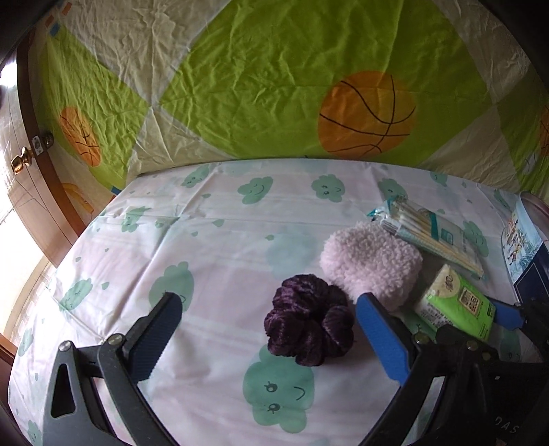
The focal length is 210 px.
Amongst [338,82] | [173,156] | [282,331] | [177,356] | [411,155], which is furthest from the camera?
[173,156]

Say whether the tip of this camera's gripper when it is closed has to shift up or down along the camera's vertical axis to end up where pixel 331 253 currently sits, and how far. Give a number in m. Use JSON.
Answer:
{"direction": "up", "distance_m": 0.022}

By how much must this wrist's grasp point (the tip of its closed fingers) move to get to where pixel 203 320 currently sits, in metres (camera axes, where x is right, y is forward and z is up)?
(-0.050, 0.016, -0.032)

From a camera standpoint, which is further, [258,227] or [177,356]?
[258,227]

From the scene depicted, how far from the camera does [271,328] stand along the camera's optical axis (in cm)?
10.9

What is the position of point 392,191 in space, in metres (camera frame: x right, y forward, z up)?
(0.170, 0.247, 0.059)

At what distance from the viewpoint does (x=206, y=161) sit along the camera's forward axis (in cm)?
34.0

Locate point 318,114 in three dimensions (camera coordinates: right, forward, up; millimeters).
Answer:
(68, 242, 161)

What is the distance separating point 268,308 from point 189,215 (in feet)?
0.524

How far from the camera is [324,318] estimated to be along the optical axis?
4.53 inches

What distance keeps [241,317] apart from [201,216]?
14.1 cm

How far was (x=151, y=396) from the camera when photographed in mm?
99

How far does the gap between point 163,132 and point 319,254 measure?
1.000 feet

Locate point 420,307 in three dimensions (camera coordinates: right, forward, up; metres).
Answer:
(0.105, 0.111, -0.050)

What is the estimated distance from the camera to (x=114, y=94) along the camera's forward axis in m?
0.224

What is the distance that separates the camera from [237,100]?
24.1 centimetres

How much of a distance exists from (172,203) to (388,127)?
0.330m

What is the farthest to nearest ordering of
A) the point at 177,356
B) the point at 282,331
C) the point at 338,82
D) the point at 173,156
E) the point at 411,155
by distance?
the point at 173,156
the point at 411,155
the point at 338,82
the point at 177,356
the point at 282,331

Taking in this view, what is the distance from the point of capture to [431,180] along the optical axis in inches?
10.15

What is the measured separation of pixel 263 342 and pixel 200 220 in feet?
0.527

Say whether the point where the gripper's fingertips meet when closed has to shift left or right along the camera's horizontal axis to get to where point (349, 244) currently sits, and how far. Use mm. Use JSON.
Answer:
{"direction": "right", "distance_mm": 56}

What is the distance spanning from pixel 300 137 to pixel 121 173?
1.244 feet

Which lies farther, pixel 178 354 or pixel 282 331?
pixel 178 354

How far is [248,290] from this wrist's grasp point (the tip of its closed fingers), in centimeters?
3.9

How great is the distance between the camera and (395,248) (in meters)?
0.135

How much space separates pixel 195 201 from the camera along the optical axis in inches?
10.69

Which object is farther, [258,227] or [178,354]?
[258,227]
